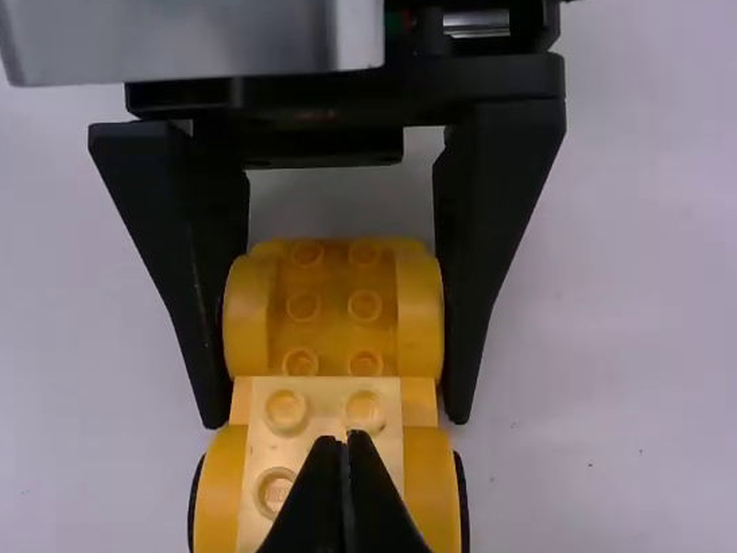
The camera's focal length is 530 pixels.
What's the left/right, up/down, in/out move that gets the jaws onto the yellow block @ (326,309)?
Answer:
0.004 meters to the left, then 0.010 meters up, then 0.038 meters forward
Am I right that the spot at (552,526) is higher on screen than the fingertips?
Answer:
no
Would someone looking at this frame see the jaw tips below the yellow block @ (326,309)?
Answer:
yes
